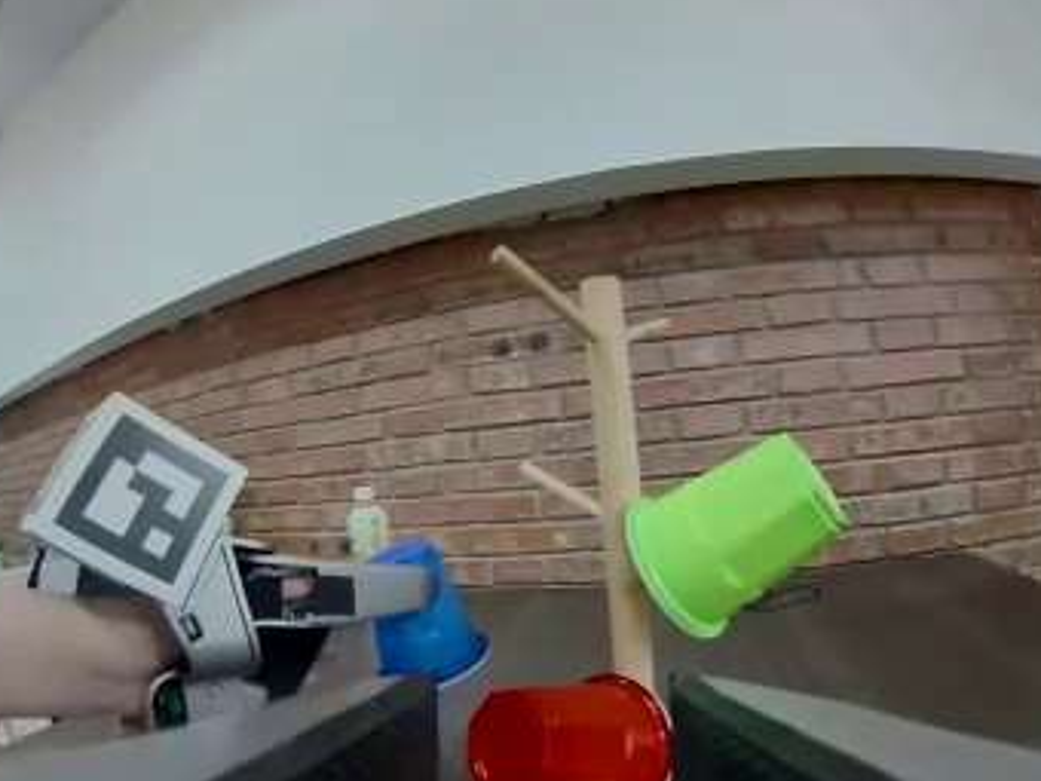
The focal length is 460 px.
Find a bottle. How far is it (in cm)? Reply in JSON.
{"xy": [368, 528], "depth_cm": 69.2}
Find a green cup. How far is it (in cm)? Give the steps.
Position in the image: (721, 540)
Endpoints: (646, 587), (820, 478)
Span in the image = √((820 − 646)² + (587 − 478)²) = 205 px
Actual span ≈ 8.2 cm
Distance = focal length × actual span / span in the image = 460 × 8.2 / 205 = 18.4 cm
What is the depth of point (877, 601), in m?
0.537
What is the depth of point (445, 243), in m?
0.862
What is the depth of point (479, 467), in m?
0.854
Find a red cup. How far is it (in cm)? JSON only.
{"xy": [592, 745], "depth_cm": 17.0}
